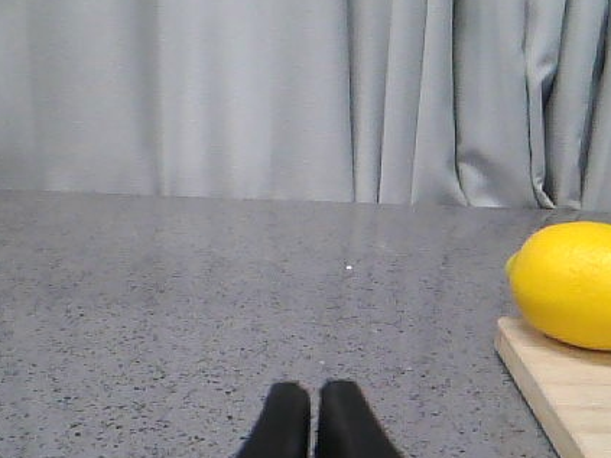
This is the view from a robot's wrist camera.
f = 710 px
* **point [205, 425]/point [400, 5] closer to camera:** Point [205, 425].
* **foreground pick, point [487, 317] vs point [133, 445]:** Point [133, 445].
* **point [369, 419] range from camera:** 4 in.
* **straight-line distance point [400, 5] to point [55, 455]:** 20 in.
